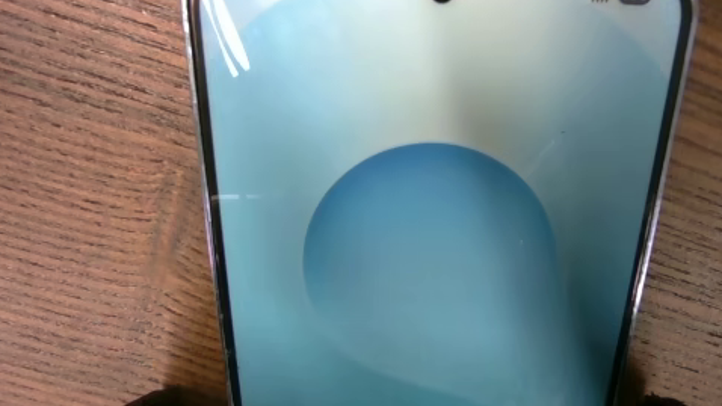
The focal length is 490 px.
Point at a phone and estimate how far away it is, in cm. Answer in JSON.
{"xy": [437, 110], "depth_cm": 7.3}
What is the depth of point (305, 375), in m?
0.088
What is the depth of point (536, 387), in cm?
9.1
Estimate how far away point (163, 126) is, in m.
0.082
